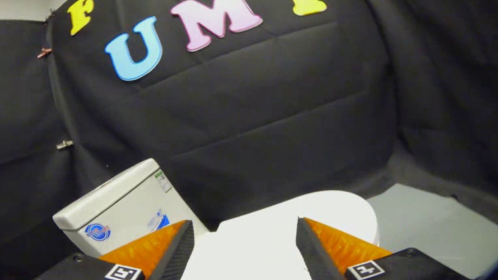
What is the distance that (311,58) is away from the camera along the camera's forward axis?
0.835m

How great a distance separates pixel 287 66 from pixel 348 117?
390mm

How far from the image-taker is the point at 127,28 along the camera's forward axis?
0.822 meters

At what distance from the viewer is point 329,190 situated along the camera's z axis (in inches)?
41.05

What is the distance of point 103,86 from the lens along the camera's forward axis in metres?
0.888

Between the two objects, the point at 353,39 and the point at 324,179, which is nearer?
the point at 353,39

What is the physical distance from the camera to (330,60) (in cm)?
83.6

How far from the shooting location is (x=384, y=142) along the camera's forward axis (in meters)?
0.969

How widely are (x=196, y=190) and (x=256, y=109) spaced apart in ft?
1.785

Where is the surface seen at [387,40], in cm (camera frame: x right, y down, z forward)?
(68.0, -54.2, 77.1)

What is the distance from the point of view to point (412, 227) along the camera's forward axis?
599mm

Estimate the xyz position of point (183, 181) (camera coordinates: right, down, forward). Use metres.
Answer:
(-0.328, 0.240, 1.016)

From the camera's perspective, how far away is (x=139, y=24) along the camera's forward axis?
81.1 centimetres

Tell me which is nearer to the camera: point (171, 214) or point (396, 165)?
point (171, 214)

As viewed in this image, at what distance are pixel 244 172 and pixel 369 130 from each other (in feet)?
2.161

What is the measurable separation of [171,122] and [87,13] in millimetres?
1027

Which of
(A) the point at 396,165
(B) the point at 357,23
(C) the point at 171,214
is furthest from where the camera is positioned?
(A) the point at 396,165
